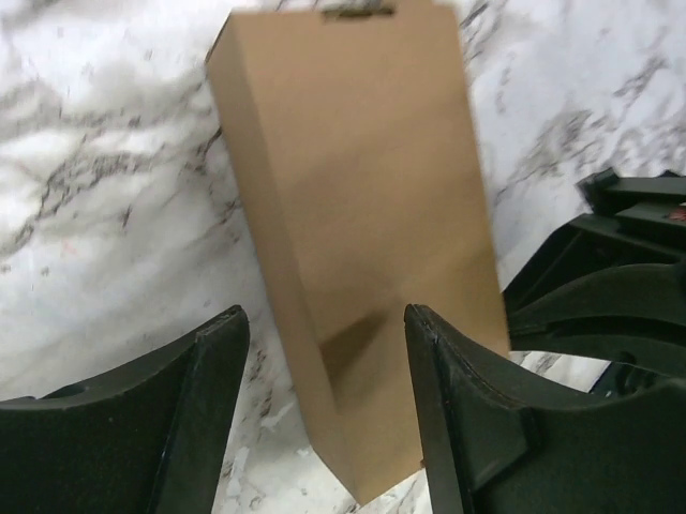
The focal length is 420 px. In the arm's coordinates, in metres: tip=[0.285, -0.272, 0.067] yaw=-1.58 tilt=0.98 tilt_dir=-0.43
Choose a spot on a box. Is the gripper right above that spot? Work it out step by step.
Box: pixel (346, 122)
Where the gripper would land: (326, 314)
Error right in the picture ≈ 0.004 m
Error up in the picture ≈ 0.067 m
Picture right, in the arm's axes = (cos(yaw), sin(yaw)) = (cos(-1.58), sin(-1.58)) = (-0.009, -1.000)
Picture up, in the arm's axes = (-sin(yaw), cos(yaw)) = (1.000, -0.009)
Move = error right · picture right + error up · picture up = 0.004 · (-0.009, -1.000) + 0.067 · (1.000, -0.009) = (0.067, -0.005) m
Target = tip + move = (0.285, -0.272) + (0.067, -0.005) = (0.352, -0.277) m
Distance to move = √(0.067² + (-0.005)²) = 0.067 m
Lined up (within 0.02 m)? 0.067 ≥ 0.02, so no
